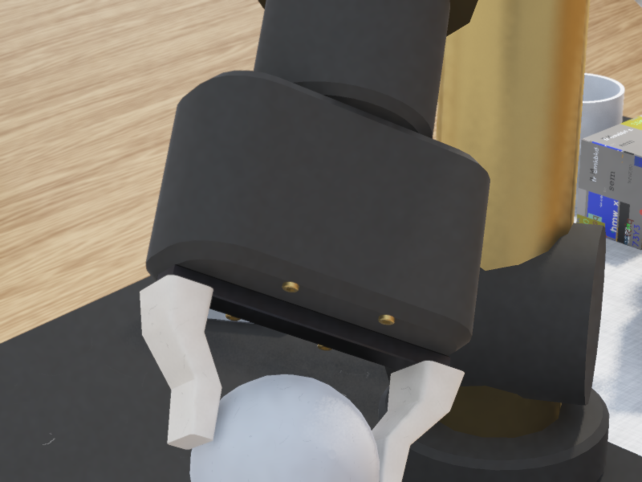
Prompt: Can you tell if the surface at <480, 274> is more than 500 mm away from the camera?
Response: yes

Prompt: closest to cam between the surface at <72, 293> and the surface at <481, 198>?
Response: The surface at <481, 198>, by the look of it.

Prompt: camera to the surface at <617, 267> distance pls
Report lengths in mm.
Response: Depth: 1262 mm.

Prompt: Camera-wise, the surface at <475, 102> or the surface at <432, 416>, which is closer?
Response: The surface at <432, 416>, it seems.

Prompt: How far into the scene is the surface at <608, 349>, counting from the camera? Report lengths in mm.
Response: I'd say 1140 mm.

